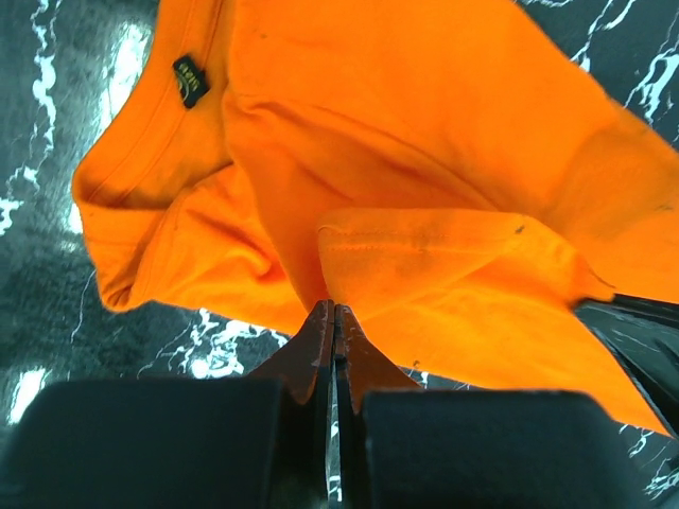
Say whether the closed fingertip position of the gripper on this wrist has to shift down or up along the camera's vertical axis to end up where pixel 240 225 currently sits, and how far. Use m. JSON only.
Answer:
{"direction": "up", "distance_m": 0.035}

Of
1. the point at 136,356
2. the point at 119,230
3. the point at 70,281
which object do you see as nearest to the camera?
the point at 119,230

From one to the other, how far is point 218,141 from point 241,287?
0.073 meters

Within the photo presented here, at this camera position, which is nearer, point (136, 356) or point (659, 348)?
point (659, 348)

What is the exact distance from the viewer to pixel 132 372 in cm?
24.5

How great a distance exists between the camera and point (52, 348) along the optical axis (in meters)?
0.224

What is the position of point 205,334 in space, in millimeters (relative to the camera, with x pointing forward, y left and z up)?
(245, 81, -45)

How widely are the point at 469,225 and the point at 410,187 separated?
4.4 cm

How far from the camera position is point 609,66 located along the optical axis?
0.743 ft

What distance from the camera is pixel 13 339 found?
217 millimetres

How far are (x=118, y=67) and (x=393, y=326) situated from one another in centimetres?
20.3

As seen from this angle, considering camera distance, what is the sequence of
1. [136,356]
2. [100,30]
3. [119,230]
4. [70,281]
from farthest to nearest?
1. [136,356]
2. [70,281]
3. [119,230]
4. [100,30]

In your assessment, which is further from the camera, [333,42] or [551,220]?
[551,220]

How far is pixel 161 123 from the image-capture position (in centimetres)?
18.0

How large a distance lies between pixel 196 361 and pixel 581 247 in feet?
0.845

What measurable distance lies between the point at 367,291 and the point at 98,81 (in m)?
0.142

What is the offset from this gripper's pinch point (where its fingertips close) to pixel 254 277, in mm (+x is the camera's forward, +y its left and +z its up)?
(62, 42, 10)

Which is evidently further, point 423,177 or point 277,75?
point 423,177

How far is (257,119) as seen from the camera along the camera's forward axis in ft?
0.597

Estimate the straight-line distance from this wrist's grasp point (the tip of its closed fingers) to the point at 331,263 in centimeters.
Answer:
2.1

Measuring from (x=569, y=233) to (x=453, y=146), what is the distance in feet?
0.346

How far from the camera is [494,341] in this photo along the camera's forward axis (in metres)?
0.303

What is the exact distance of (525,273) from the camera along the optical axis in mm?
206

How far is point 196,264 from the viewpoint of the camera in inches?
7.64

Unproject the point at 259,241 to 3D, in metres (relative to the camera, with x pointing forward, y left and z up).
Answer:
(0.206, 0.041, 0.009)

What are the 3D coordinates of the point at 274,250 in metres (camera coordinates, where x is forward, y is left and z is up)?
(0.209, 0.034, 0.004)

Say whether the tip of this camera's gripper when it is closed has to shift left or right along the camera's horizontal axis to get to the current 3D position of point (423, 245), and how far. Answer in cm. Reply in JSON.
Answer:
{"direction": "right", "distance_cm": 3.7}
